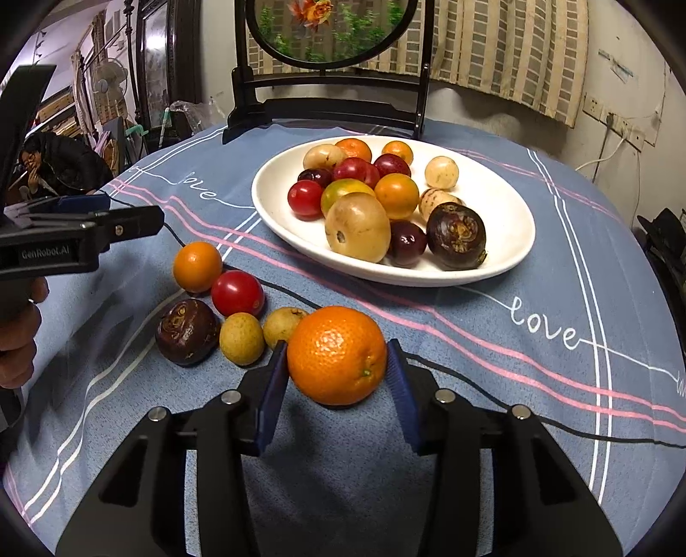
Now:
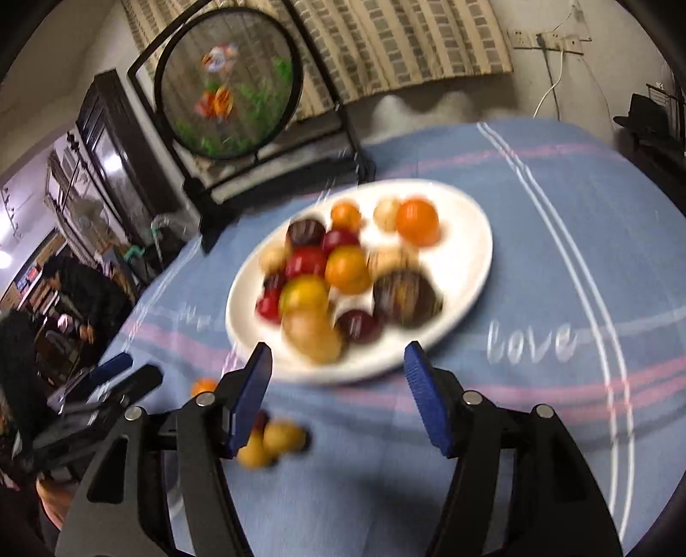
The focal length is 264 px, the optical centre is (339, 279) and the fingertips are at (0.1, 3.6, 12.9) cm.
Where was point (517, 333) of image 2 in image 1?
[535, 315]
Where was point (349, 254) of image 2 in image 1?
[407, 181]
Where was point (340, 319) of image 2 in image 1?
[392, 228]
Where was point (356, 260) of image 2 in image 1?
[412, 189]
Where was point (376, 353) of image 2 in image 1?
[416, 271]
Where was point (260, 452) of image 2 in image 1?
[256, 336]
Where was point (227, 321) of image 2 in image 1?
[254, 190]
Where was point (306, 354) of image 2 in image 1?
[351, 243]
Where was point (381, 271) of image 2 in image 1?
[444, 203]
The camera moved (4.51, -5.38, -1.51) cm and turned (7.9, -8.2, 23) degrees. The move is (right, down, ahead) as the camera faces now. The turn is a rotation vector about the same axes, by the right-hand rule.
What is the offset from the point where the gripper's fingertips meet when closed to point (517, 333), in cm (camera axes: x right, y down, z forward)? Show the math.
In image 1: (535, 315)
Lens distortion: too large to triangulate
Depth ~ 14.3 cm
Right of the camera ~ 11.7 cm
Down from the camera ~ 3.5 cm
Offset = (right, down, depth) - fingertips = (11.7, 3.5, 14.3) - (0.1, 3.6, 12.9) = (11.6, -0.1, 1.4) cm
Between the fingers? no
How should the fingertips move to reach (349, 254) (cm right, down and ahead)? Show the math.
In image 1: (407, 181)
Lens distortion: too large to triangulate
Depth ~ 21.4 cm
Right of the camera = (x - centre x) * depth / focal length = (349 - 339) * 21.4 / 264 = 0.8 cm
Down from the camera = (y - centre y) * depth / focal length = (254 - 279) * 21.4 / 264 = -2.0 cm
Offset = (right, down, depth) - fingertips = (0.8, -2.0, 21.4) - (0.1, 3.6, 12.9) = (0.7, -5.6, 8.5) cm
Between the fingers? no
